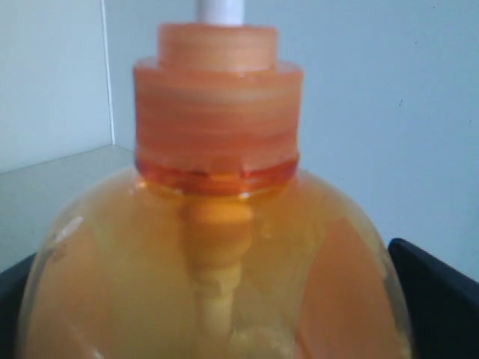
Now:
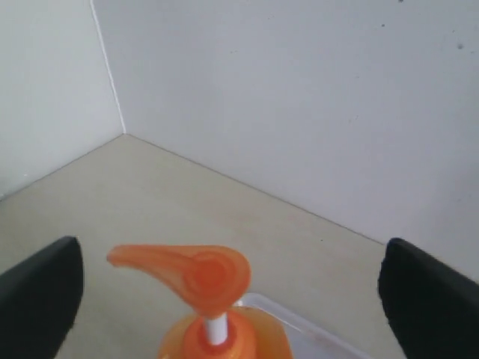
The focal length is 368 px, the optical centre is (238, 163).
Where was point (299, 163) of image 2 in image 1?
[329, 163]
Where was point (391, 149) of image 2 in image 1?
[462, 133]
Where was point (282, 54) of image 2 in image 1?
[324, 14]
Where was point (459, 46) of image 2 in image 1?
out of view
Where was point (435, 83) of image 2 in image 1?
out of view
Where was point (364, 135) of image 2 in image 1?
[425, 115]
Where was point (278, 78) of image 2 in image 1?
[316, 46]
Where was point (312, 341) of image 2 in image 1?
out of view
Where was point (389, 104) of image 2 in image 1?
[464, 66]
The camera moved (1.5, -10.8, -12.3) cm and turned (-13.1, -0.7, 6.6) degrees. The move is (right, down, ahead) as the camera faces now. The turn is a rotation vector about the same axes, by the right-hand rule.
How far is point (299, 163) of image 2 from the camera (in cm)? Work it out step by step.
Same point in image 1: (329, 163)
Lens distortion: small
Corrected for the turn = (329, 163) rotated by (13.1, 0.7, -6.6) degrees = (331, 66)
Shift in y = 66 - 163 = -97 px
Pixels from centre = 66 - 163 = -97 px
Depth = (focal length * move down - pixels from centre * move ahead) / shift = (368 * (-10.8) - (-97) * (-12.3)) / (-97) = (-3974.4 - 1193.1) / (-97) = -5167.5 / (-97) = 53.3 cm
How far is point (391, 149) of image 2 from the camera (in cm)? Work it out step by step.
Same point in image 1: (462, 133)
Lens distortion: small
Corrected for the turn = (462, 133) rotated by (13.1, 0.7, -6.6) degrees = (471, 17)
Shift in y = 17 - 149 = -132 px
Pixels from centre = 17 - 163 = -146 px
Depth = (focal length * move down - pixels from centre * move ahead) / shift = (368 * (-10.8) - (-146) * (-12.3)) / (-132) = (-3974.4 - 1795.8) / (-132) = -5770.2 / (-132) = 43.7 cm
